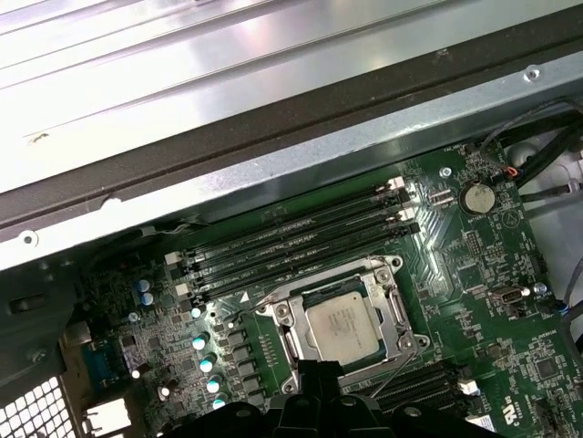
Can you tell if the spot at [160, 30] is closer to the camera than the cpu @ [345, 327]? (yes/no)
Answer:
No.
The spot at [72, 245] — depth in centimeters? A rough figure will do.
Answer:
Around 9 centimeters.
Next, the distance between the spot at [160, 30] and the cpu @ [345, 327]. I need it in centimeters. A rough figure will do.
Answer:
Around 25 centimeters.
